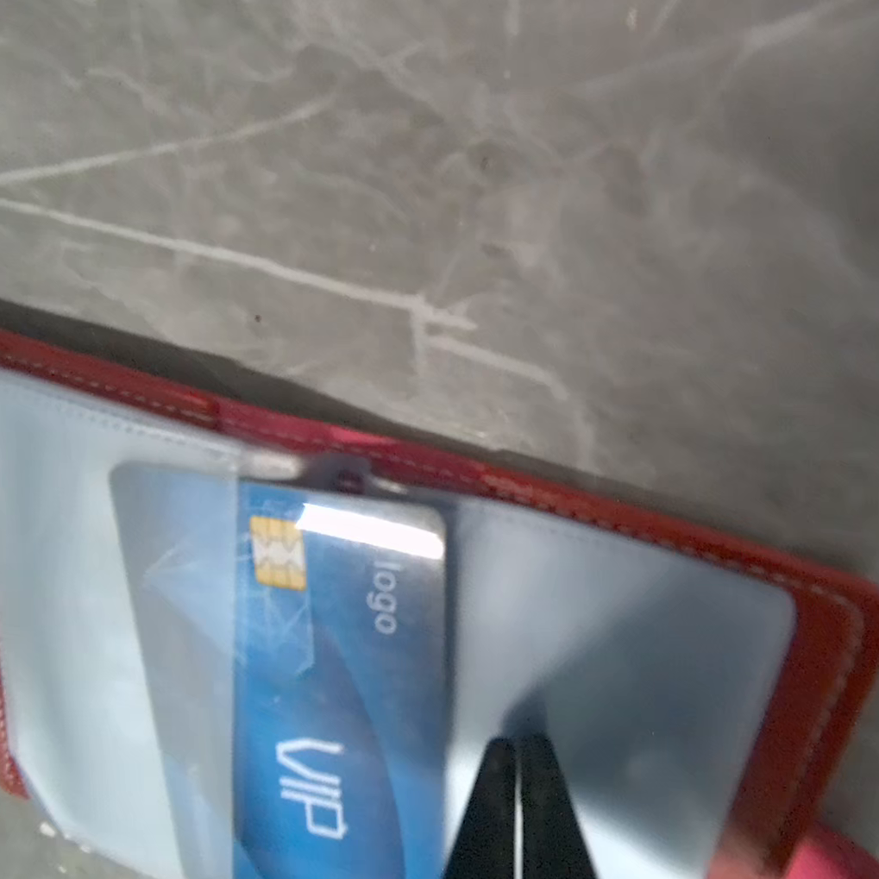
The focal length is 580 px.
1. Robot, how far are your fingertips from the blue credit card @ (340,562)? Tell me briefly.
42 millimeters, roughly.
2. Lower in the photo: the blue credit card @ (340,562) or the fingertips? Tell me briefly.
In the photo, the fingertips appear lower than the blue credit card @ (340,562).
